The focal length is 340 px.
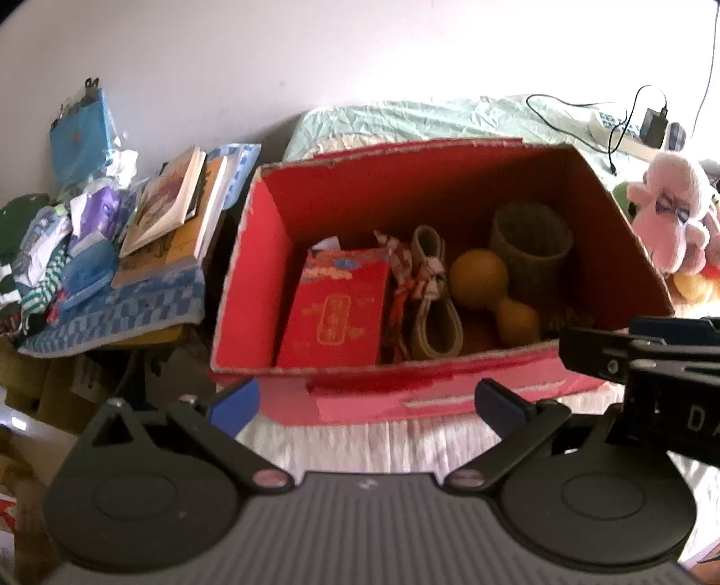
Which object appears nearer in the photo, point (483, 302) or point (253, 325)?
point (253, 325)

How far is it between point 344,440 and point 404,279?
0.499 ft

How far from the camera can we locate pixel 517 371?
0.170 m

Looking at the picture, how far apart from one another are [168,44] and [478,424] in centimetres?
78.6

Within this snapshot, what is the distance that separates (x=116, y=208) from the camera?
1.743ft

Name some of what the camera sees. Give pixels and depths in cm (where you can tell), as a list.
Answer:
- blue checked cloth (135, 311): 38.3 cm
- red box (252, 288): 23.4 cm
- low desk (149, 335): 36.5 cm
- grey-green cup (531, 252)

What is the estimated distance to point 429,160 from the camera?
0.867 ft

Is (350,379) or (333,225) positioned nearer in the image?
(350,379)

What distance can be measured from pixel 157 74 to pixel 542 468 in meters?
0.797

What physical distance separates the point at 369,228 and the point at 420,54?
0.420 metres

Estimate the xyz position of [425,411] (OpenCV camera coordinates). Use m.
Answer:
(0.039, 0.081, 0.232)

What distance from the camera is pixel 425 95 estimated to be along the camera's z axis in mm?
562

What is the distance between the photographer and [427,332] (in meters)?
0.278

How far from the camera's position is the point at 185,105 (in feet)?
1.761

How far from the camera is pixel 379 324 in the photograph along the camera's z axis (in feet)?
0.864

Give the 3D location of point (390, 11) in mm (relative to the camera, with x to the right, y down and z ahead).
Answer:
(33, -497, 419)

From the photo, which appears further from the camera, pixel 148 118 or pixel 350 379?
pixel 148 118

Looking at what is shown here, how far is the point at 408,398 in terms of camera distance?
198mm
